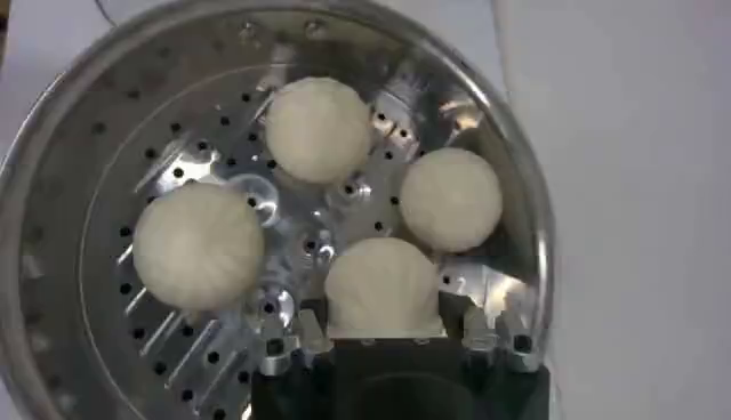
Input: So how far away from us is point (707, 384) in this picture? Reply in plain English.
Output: From the viewpoint of this photo, point (707, 384) is 39.7 cm away.
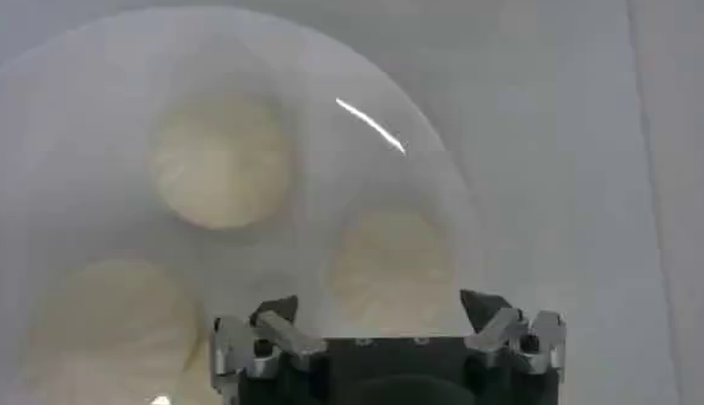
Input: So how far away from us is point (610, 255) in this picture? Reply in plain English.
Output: From the viewpoint of this photo, point (610, 255) is 33.4 cm away.
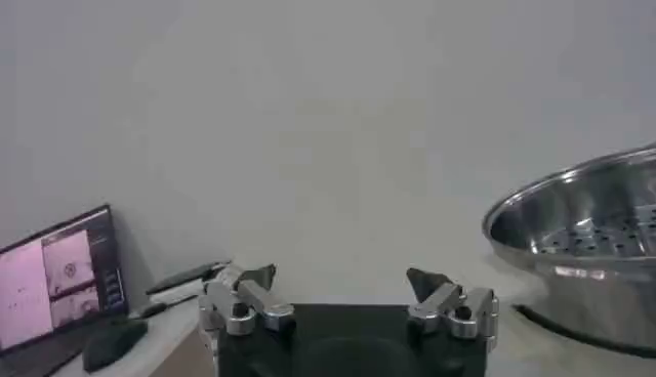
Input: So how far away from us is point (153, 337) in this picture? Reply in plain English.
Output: From the viewpoint of this photo, point (153, 337) is 53.5 cm away.
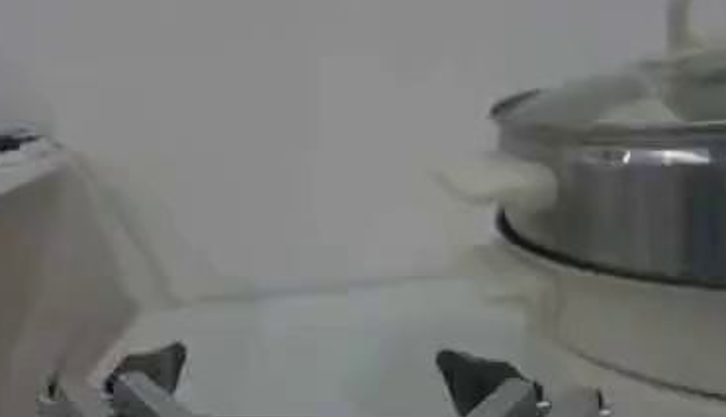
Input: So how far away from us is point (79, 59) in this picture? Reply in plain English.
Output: From the viewpoint of this photo, point (79, 59) is 72.6 cm away.
